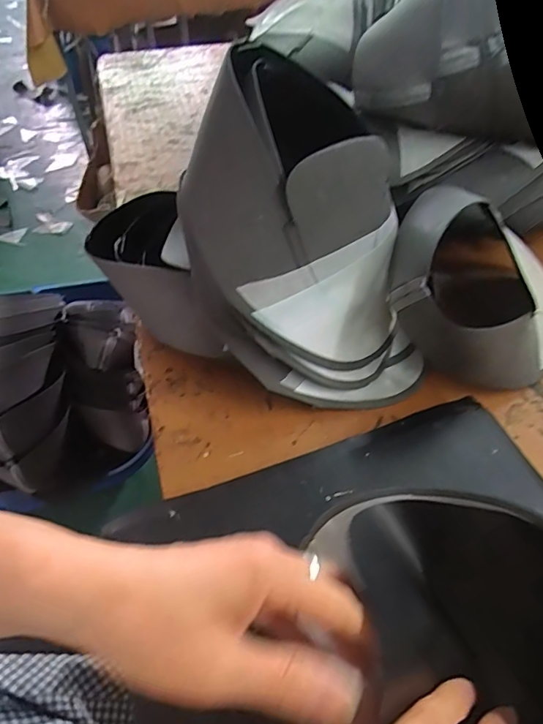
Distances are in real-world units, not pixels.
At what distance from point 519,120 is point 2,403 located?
0.884 metres

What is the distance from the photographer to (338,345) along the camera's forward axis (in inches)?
15.44

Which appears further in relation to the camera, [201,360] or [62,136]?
[62,136]

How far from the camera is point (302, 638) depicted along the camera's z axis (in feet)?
0.686

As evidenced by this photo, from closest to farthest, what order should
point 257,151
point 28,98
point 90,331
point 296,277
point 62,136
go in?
point 257,151 < point 296,277 < point 90,331 < point 62,136 < point 28,98

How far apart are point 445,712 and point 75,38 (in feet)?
7.780

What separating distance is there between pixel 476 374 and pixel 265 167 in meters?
0.240

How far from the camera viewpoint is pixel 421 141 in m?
0.512

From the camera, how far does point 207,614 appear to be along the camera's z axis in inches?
7.63

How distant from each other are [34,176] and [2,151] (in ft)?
0.831

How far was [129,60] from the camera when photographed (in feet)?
2.932

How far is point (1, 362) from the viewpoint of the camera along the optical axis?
86.8cm

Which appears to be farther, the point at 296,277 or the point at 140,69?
the point at 140,69

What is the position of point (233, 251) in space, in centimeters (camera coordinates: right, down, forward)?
(-2.7, -7.9, 34.1)

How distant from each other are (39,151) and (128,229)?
1.985m

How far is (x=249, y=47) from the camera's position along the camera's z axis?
32.5cm

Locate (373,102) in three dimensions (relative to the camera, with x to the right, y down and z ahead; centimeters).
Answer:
(9.5, -24.3, 44.5)

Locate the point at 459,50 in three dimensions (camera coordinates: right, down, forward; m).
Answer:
(0.165, -0.273, 0.418)

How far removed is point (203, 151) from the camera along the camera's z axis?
0.335 m

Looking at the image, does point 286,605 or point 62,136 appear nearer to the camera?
point 286,605

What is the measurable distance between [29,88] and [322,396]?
2.592m

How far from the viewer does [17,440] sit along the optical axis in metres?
0.848

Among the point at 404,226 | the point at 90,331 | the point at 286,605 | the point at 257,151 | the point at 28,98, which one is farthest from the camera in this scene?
the point at 28,98
